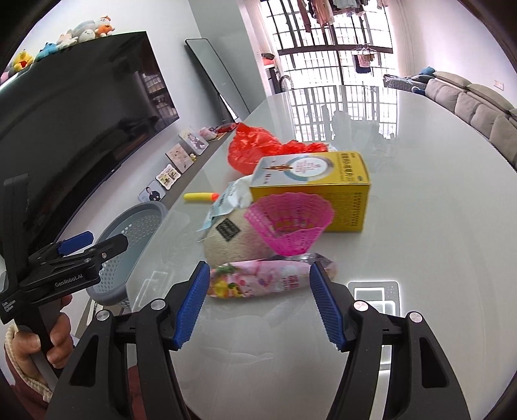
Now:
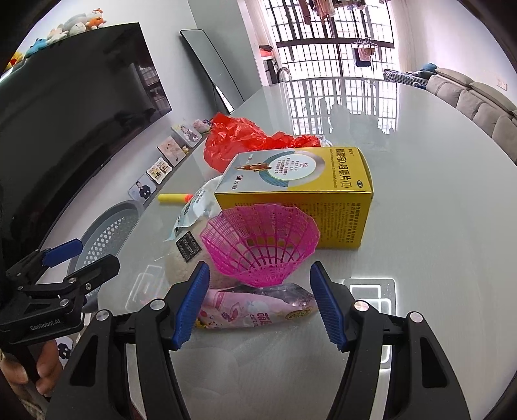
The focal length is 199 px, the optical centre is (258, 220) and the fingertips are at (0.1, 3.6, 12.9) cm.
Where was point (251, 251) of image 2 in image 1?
[281, 230]
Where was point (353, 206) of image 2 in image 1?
[355, 195]
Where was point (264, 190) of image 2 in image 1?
[290, 184]
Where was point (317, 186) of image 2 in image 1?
[329, 181]
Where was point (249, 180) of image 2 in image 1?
[277, 177]
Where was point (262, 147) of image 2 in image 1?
[279, 152]
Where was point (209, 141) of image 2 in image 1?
[233, 148]
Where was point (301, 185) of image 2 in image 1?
[317, 180]
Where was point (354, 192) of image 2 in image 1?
[356, 184]
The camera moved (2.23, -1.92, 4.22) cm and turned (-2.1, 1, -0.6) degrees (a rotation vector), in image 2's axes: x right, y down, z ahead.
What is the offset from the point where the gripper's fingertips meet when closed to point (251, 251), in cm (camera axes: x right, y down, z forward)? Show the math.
In image 1: (281, 230)
Lens distortion: small
Without the rotation = (281, 230) rotated by (2.1, -1, 0.6) degrees = (277, 223)
Parallax in y = 223 - 251 = -28 px
Pixels from centre = 223 - 220 = 3 px
Depth = (focal length · move down - pixels from centre · move ahead) / parallax = (199 · (-1.92) - 3 · 4.22) / (-28) = (-382.08 - 12.66) / (-28) = -394.74 / (-28) = 14.1 cm
Right of the camera = (x - centre x) · depth / focal length = (251 - 258) · 14.1 / 199 = -0.5 cm
Down from the camera = (y - centre y) · depth / focal length = (251 - 220) · 14.1 / 199 = 2.2 cm
Offset = (right, down, depth) - fingertips = (-0.5, 2.2, 14.1) - (0.1, 3.6, 12.9) = (-0.6, -1.4, 1.2) cm
Is that point where the fingertips would close? maybe
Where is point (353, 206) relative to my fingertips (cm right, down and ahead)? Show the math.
In image 1: (355, 195)
Lens distortion: too large to triangulate
Estimated depth ≈ 12.6 cm
Right of the camera ≈ 6.5 cm
Down from the camera ≈ -1.0 cm
Offset = (right, down, depth) - fingertips = (6.5, -1.0, 12.6) - (0.1, 3.6, 12.9) = (6.4, -4.6, -0.3) cm
Is that point where the fingertips would close? no
